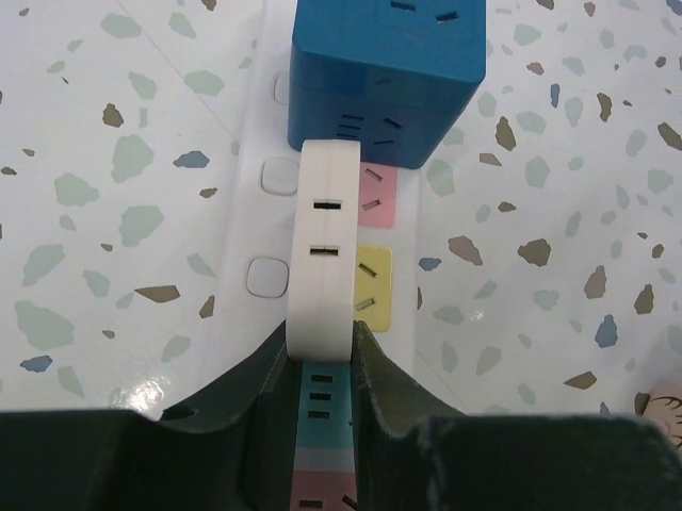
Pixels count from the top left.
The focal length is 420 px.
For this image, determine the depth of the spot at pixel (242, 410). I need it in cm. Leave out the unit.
7.1
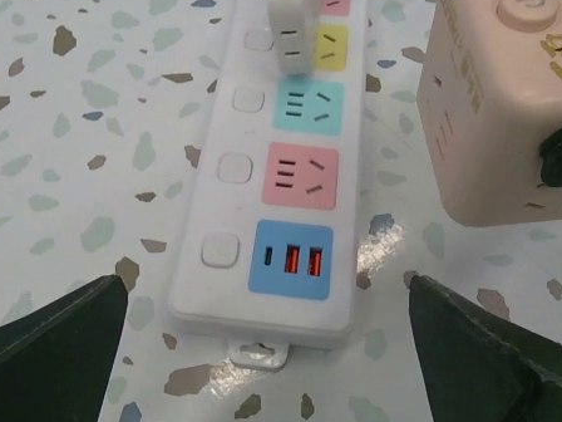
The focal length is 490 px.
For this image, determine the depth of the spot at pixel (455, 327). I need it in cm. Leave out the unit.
10.7
